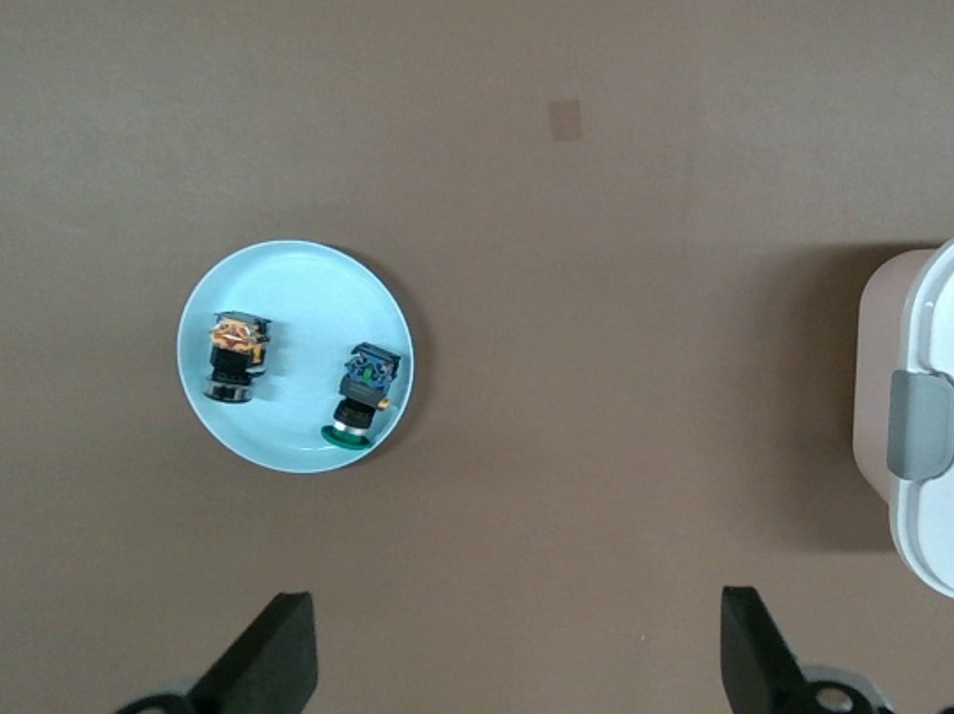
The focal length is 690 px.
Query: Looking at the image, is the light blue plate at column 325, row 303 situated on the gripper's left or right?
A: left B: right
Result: A
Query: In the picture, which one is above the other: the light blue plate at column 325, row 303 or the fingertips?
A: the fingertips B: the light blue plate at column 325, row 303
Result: B
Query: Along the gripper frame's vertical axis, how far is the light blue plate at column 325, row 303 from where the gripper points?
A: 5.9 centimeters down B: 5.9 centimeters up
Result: B
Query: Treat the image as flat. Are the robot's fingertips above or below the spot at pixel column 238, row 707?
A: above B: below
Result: A
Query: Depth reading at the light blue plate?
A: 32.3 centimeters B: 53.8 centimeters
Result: B
